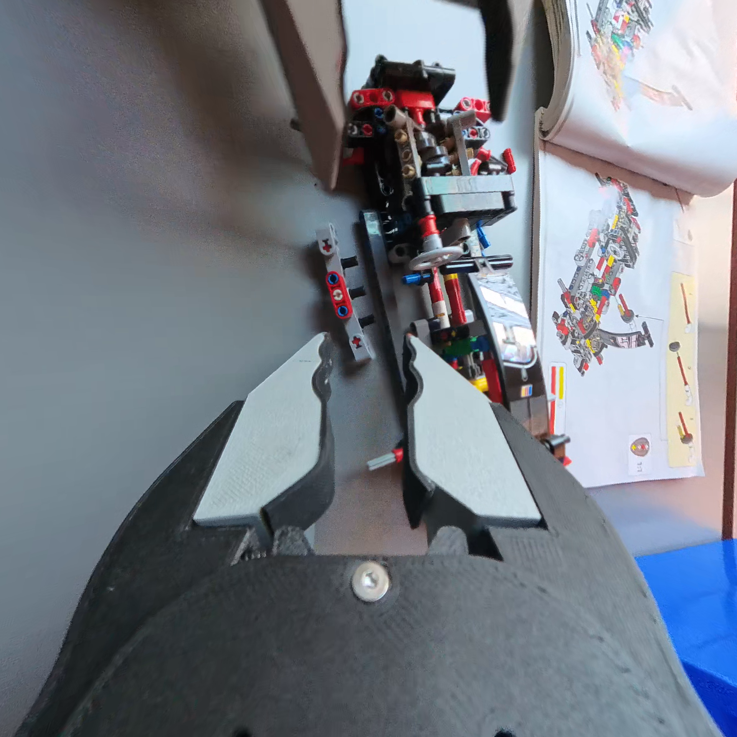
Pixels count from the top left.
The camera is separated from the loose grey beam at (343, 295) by 15.6 centimetres.
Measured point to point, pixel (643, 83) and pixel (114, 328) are 38.3 centimetres apart.
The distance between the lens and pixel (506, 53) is 12.8 centimetres.
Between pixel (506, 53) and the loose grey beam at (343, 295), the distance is 11.9 centimetres.
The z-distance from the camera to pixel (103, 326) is 13.3 centimetres.
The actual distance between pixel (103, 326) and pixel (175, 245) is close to 4.7 centimetres.
